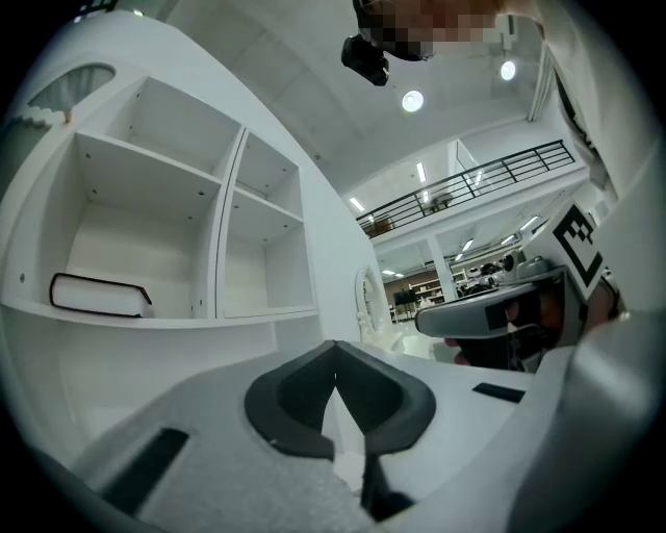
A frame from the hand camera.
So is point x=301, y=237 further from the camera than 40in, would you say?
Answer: No.
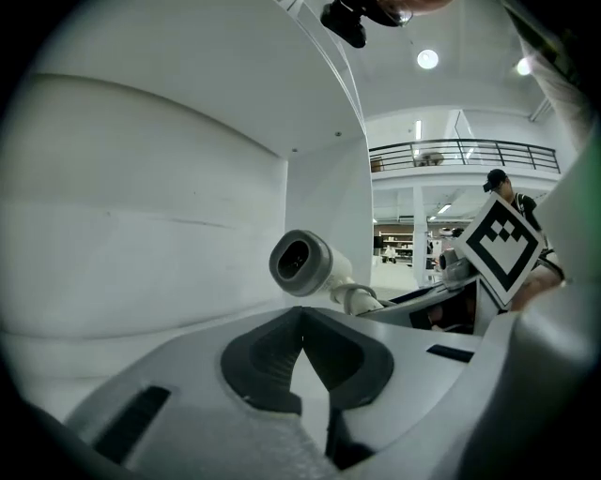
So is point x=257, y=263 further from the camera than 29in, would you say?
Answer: No.
